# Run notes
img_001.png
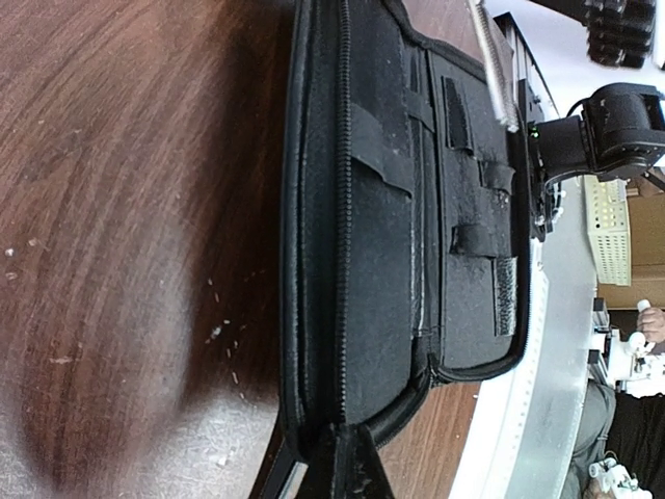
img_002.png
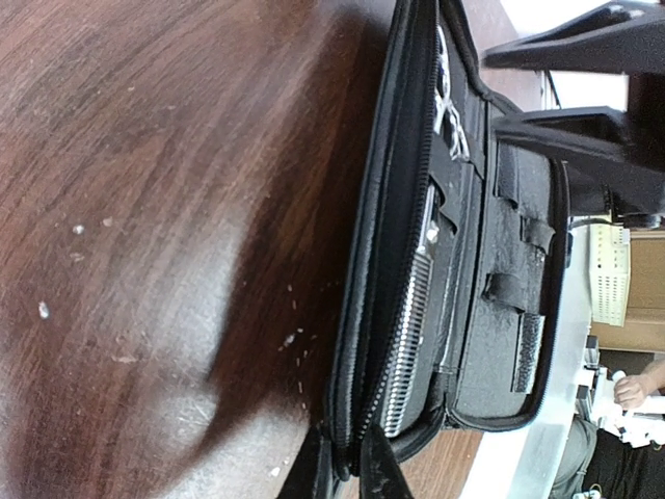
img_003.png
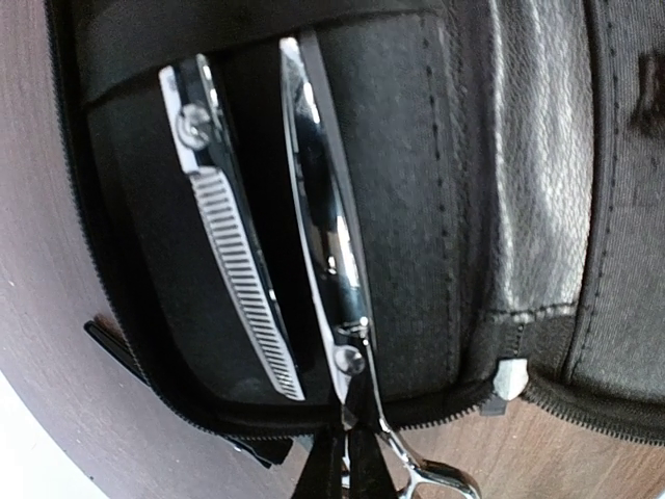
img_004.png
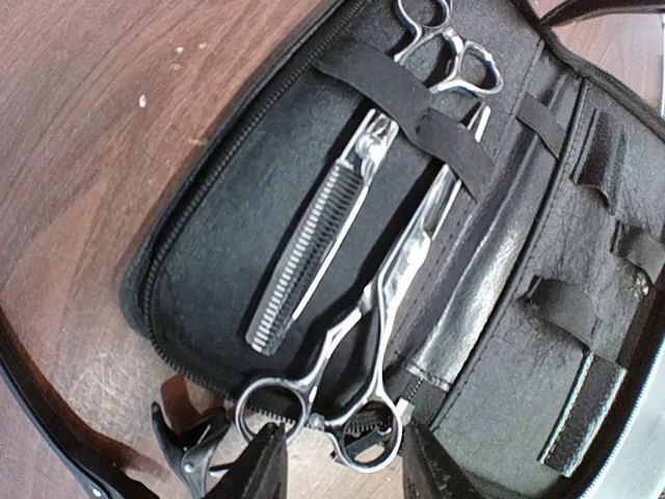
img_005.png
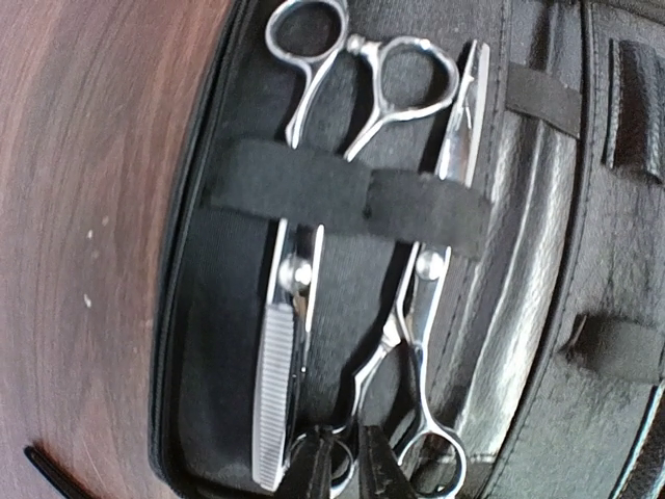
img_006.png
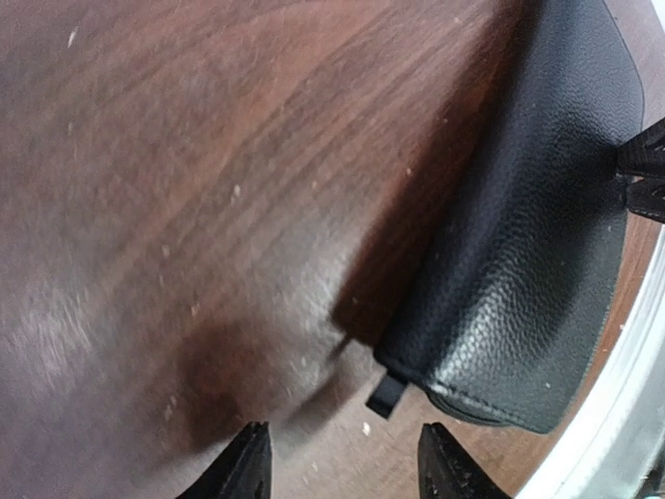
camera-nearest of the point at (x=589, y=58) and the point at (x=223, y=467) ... point at (x=223, y=467)
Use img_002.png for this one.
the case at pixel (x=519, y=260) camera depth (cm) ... 20.6
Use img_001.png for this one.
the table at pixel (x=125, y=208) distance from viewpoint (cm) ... 9.3
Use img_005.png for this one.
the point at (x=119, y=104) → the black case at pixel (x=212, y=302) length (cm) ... 7.1
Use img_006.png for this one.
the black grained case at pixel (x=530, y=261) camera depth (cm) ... 9.9
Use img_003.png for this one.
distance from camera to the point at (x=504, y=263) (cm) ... 7.0
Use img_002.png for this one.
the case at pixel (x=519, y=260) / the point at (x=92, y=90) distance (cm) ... 23.1
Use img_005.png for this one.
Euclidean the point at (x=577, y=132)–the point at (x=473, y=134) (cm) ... 4.1
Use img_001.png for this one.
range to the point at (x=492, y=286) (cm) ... 21.5
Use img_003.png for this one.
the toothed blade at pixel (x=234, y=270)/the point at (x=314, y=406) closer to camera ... toothed blade at pixel (x=234, y=270)
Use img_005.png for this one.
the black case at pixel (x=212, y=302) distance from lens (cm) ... 9.0
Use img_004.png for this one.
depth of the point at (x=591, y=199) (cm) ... 13.4
